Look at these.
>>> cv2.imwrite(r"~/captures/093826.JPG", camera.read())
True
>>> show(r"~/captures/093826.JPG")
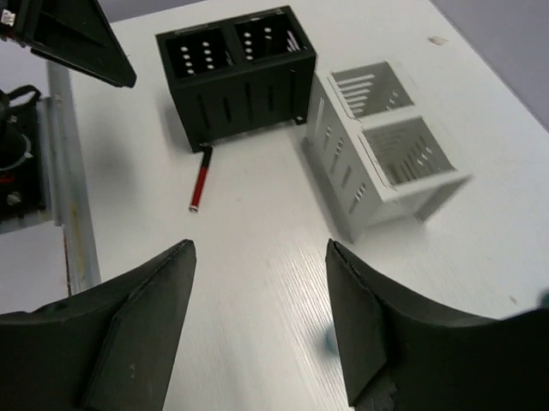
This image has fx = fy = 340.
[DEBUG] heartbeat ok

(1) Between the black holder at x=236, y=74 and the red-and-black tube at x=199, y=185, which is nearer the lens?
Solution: black holder
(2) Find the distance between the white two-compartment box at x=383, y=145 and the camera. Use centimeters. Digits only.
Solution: 40.9
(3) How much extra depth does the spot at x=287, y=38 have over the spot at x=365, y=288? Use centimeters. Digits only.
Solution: 38.3
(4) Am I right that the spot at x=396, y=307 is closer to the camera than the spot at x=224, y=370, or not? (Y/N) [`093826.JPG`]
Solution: Y
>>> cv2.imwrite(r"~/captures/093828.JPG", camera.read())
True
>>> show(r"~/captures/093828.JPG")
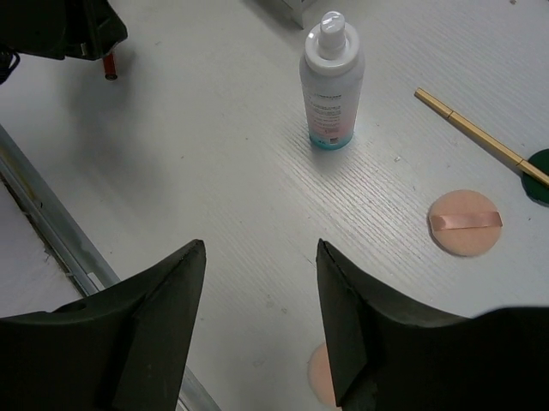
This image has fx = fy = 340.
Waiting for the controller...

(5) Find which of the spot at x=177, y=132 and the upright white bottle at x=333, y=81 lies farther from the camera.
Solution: spot at x=177, y=132
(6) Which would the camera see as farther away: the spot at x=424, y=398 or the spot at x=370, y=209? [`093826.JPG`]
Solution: spot at x=370, y=209
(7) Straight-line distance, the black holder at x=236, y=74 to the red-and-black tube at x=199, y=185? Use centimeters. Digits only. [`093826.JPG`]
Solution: 16.2
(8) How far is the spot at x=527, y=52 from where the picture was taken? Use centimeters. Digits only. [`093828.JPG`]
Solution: 32.0
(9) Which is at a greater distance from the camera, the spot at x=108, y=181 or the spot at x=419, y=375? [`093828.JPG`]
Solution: spot at x=108, y=181
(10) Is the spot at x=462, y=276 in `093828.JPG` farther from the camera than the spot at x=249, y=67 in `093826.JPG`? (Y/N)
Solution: N
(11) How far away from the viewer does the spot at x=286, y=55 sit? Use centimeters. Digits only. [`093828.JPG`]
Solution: 35.9
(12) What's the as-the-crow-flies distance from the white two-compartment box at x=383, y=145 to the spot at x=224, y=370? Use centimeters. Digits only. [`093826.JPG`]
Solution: 32.7
